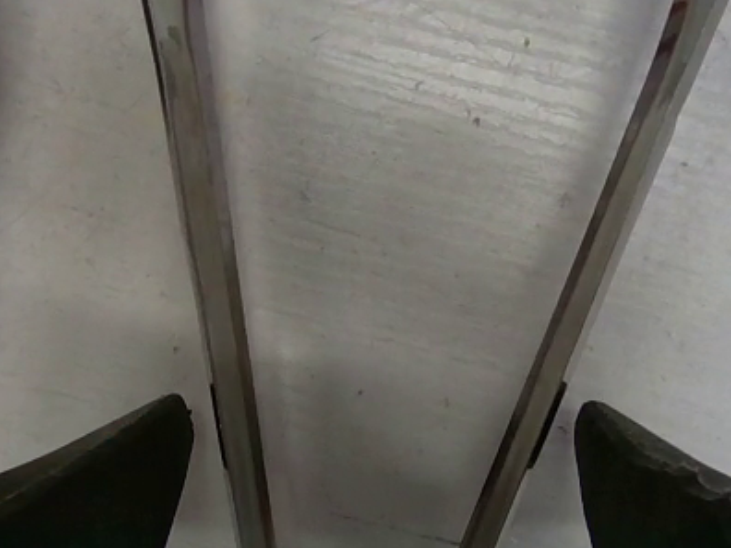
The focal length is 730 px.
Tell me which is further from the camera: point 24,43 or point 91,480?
point 24,43

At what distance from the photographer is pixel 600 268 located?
14.9 cm

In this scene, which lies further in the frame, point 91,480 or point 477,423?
point 477,423

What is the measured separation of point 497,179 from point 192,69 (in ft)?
0.213

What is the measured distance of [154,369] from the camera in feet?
0.528

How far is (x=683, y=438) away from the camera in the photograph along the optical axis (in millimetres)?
153

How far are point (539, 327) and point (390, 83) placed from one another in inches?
2.32

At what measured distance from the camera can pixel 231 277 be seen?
6.16 inches

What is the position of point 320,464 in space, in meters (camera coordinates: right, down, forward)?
(-0.010, 0.043, 0.161)

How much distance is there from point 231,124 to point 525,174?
0.198 feet

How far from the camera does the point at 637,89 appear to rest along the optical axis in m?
0.143

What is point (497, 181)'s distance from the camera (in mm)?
149

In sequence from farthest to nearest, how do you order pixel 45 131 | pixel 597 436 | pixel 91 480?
pixel 45 131 > pixel 597 436 > pixel 91 480

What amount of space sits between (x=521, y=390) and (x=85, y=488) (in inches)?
3.54

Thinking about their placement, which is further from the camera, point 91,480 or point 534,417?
point 534,417

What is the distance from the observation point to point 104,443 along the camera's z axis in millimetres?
116

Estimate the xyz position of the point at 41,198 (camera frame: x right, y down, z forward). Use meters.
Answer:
(-0.068, -0.016, 0.157)

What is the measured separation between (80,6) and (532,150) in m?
0.094

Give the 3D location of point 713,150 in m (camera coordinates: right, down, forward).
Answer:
(0.070, -0.025, 0.144)

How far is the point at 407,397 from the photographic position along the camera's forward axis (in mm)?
157

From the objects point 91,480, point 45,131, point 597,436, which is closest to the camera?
point 91,480

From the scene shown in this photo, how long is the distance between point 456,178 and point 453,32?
0.028 metres

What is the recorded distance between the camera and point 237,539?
166 mm
